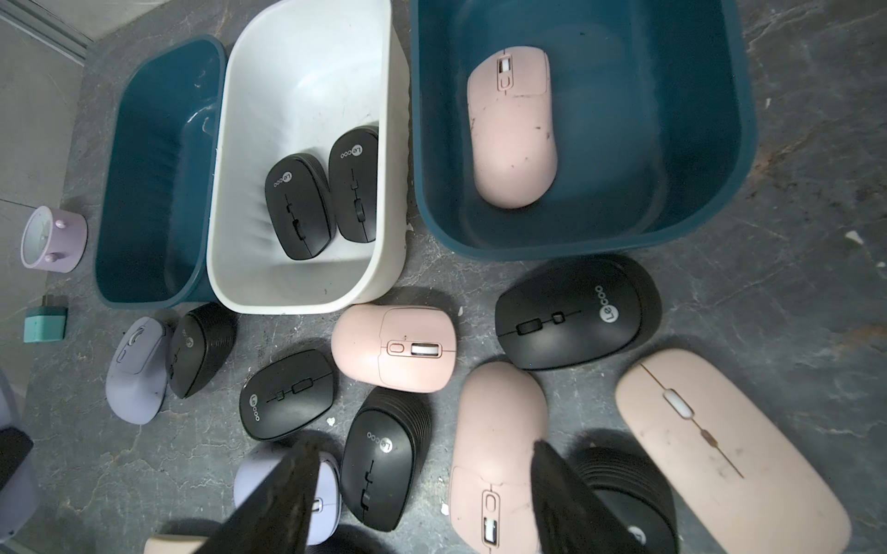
Input: The black mouse located at (583,310) is where the white bin located at (318,72) has to end up. Which way does it move, left or right?
Output: right
Input: Image-frame direction for moving the pale pink oval mouse located at (392,343) into line with the gripper: left or right?
Output: right
Input: Does the white bin located at (318,72) need to move down or up in the image so that it reaches the pale pink oval mouse located at (392,343)?
Output: down
Input: Imagine the robot picked up the white bin located at (318,72) and placed it at the black mouse located at (583,310). Would it have moved the object closer to the camera or farther from the camera?
Output: closer
Input: Does the white bin located at (318,72) need to move down or up in the image so that it reaches the black mouse located at (583,310)?
Output: down
